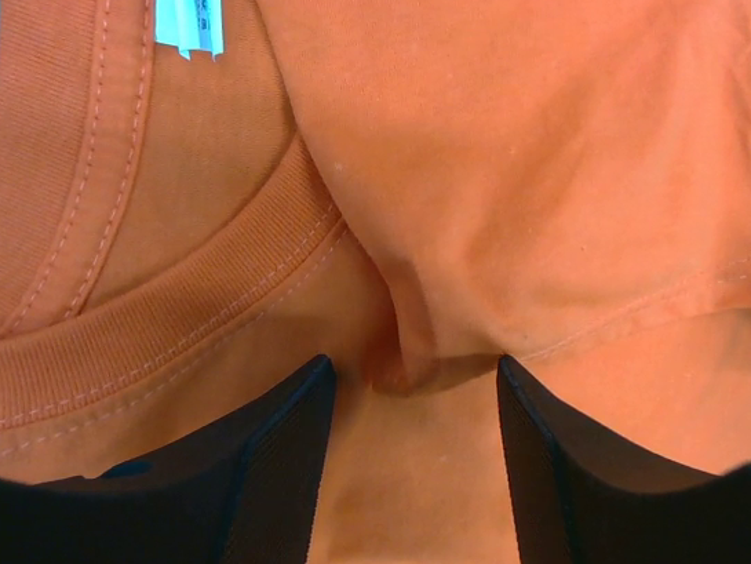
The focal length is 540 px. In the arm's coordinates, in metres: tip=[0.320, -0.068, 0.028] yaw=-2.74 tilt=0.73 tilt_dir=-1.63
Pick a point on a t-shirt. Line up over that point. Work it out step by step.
T-shirt: pixel (433, 170)
Where the gripper would land: (411, 368)
Error right in the picture: about 0.007 m
Error up in the picture: about 0.053 m
Picture right, in the arm's axes = (cos(yaw), sin(yaw)) = (cos(-2.74), sin(-2.74)) = (-0.920, -0.391)
Picture up, in the arm's axes = (-sin(yaw), cos(yaw)) = (0.391, -0.920)
Move = error right * picture right + error up * picture up = 0.007 * (-0.920, -0.391) + 0.053 * (0.391, -0.920) = (0.014, -0.051) m
Goal = tip + move = (0.320, -0.068) + (0.014, -0.051) = (0.334, -0.119) m
Distance to move = sqrt(0.014^2 + (-0.051)^2) = 0.053 m
Lined up to begin with (within 0.02 m)? 0.053 >= 0.02, so no
